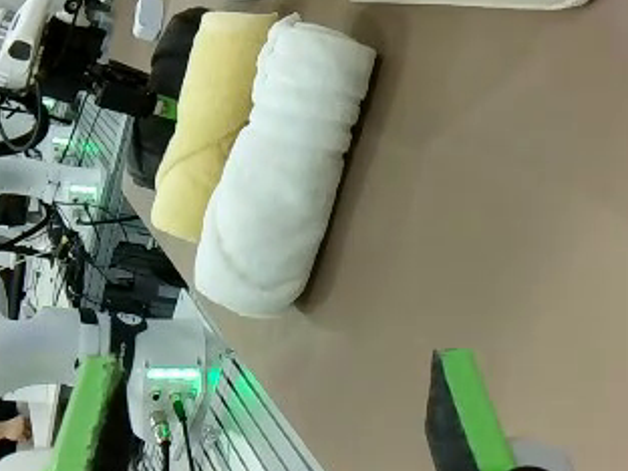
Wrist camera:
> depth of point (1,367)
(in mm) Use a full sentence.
The camera sees point (1,367) at a depth of 888 mm.
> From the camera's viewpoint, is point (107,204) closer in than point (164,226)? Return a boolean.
false
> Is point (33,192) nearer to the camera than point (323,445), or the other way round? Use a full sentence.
Looking at point (323,445) and point (33,192), the camera sits closer to point (323,445).
